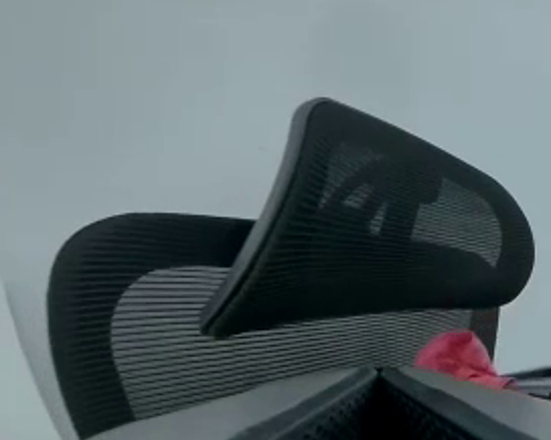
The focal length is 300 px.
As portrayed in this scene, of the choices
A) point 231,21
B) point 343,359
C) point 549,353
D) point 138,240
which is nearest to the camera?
point 138,240

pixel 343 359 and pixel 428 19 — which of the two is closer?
pixel 343 359

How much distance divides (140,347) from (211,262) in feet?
0.255

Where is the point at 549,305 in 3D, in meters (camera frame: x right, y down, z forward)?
(0.791, 0.268, 0.645)

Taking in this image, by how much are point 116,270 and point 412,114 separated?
56.7 centimetres

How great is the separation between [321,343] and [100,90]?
1.789 feet

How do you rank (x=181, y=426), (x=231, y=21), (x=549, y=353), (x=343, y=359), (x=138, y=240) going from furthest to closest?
(x=549, y=353), (x=231, y=21), (x=343, y=359), (x=138, y=240), (x=181, y=426)

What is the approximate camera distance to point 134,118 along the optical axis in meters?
0.525

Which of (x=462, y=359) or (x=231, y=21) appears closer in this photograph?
(x=462, y=359)

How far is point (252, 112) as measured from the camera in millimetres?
535

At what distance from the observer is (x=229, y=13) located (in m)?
0.509

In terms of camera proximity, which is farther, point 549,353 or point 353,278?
point 549,353

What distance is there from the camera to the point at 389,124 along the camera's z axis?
24.6 cm

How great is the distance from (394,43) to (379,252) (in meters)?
0.503

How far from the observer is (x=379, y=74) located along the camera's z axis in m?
0.538

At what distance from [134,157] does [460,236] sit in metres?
0.519

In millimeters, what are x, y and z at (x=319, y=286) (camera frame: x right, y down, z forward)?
(29, 47, 209)

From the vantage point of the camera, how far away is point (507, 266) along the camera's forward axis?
0.278m

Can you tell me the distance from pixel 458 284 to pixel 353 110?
0.719 feet

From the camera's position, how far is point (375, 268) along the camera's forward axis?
9.49 inches

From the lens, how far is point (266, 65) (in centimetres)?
52.6

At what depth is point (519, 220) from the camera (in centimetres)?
27.2

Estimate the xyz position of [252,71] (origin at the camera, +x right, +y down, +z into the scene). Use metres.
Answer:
(-0.051, -0.259, 0.526)
